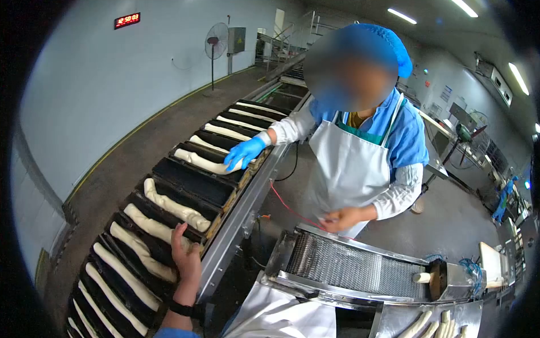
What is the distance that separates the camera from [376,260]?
52.4 centimetres

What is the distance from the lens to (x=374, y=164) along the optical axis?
483 millimetres

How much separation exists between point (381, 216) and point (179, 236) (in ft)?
1.864

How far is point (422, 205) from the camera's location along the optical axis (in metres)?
1.656

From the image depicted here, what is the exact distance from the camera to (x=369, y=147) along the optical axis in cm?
47.5

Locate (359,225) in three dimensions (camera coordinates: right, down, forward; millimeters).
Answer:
(475, 299, 806)

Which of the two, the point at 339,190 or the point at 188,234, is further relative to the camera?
the point at 339,190

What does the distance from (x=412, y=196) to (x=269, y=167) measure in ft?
1.905

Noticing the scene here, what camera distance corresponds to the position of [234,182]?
61.6cm

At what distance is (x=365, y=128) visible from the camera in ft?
1.566

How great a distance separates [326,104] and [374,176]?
323mm

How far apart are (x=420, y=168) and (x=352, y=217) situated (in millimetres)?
291

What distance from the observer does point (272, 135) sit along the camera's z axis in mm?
679

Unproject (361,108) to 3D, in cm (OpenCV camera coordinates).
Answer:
(29.5, -20.1, 49.1)

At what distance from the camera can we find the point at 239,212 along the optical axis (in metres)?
0.586

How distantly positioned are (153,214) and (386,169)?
800 mm

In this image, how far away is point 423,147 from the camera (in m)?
0.392

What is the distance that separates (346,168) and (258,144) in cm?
32.6

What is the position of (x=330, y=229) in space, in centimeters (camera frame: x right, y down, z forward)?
(17.8, 17.9, 47.6)

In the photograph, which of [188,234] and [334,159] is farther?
[334,159]

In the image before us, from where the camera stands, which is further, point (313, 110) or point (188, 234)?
point (313, 110)
